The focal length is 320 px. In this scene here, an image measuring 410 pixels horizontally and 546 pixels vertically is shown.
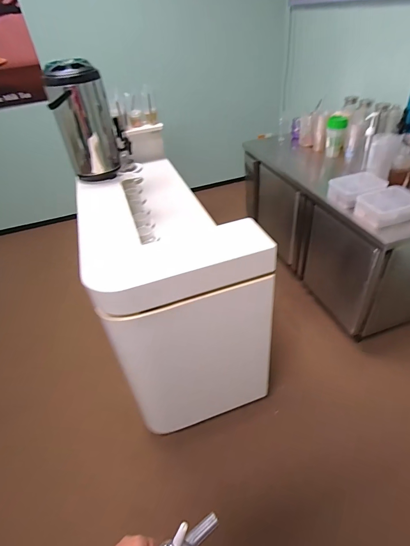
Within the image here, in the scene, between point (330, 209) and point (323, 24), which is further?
point (323, 24)

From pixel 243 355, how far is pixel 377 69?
1904mm

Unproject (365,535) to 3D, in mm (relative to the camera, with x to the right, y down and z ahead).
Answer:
(541, 884, 1077)

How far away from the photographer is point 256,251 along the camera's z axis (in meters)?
1.026

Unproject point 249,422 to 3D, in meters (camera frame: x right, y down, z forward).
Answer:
(0.218, 0.738, 1.577)

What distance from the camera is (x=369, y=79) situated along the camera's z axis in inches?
79.03

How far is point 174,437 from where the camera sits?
144.0 cm

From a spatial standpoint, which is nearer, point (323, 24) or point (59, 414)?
point (59, 414)

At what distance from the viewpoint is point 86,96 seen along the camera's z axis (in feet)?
4.400

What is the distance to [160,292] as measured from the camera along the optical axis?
39.90 inches

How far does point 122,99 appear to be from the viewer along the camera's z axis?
2107mm

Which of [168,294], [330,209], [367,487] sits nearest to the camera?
[168,294]

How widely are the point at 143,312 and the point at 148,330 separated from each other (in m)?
0.095

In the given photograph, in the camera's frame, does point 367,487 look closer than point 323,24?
Yes

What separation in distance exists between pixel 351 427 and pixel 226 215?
5.451 ft

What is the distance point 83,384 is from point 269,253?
92.1 centimetres

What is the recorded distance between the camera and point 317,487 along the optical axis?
1195 mm

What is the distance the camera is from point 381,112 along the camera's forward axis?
1.865 metres

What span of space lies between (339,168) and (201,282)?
1.568 m

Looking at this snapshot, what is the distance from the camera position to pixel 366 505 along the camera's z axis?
1.116m

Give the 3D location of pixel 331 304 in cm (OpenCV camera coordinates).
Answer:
(76.6, 19.0, 193.4)

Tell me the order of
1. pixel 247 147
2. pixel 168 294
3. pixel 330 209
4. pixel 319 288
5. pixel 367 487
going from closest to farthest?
pixel 168 294 < pixel 367 487 < pixel 330 209 < pixel 319 288 < pixel 247 147

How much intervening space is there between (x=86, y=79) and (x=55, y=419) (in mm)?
1336
